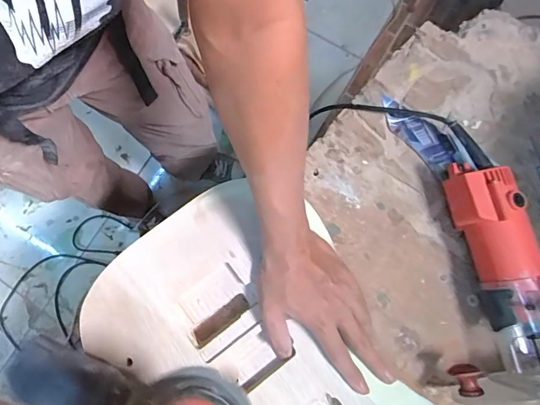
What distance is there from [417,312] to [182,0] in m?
0.917

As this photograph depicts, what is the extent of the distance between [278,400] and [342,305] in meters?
0.121

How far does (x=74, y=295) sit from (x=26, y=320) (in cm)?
14.9

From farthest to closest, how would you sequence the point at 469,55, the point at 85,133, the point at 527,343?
the point at 85,133, the point at 469,55, the point at 527,343

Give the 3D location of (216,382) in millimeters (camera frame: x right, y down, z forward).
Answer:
(-57, 184, 427)

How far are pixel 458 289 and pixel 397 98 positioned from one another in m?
0.259

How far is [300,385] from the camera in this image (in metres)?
0.458

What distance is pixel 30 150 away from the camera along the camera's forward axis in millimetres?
556

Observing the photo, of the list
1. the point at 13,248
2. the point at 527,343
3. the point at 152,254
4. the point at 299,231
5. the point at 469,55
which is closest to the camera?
the point at 299,231

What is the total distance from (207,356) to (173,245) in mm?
127

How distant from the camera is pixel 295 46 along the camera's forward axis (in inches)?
11.48

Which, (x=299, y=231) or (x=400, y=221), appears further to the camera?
(x=400, y=221)

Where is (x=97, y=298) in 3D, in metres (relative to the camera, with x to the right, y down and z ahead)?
(-0.199, 0.110, 0.454)

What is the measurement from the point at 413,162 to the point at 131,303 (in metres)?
0.400

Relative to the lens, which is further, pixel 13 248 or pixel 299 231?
pixel 13 248

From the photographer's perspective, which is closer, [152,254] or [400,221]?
[152,254]

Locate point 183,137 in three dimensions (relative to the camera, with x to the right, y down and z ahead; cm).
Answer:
(-17.1, -12.6, 78.1)

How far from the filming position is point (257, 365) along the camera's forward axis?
0.470 meters

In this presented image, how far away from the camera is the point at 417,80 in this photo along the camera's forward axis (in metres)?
0.593

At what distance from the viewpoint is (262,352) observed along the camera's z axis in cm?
47.6

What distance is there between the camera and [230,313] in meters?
0.507

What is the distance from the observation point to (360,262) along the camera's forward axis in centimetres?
53.8

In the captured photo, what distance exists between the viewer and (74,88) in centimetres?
48.1
